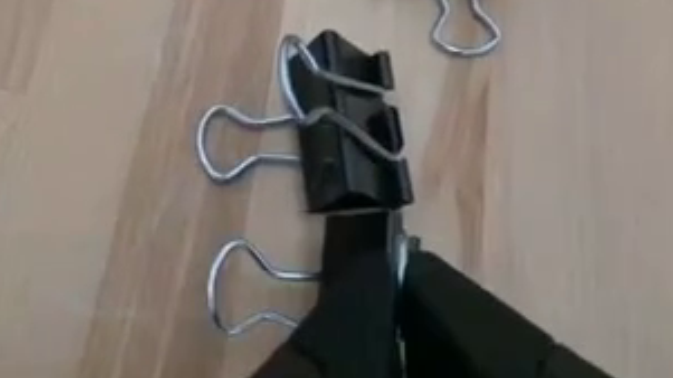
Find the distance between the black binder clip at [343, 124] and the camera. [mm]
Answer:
142mm
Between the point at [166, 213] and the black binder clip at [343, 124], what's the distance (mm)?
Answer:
38mm
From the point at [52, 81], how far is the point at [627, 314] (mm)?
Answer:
127mm
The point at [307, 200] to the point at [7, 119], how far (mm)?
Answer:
61mm
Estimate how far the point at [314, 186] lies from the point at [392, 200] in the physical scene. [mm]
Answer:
16mm
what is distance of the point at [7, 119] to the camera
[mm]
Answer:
139mm
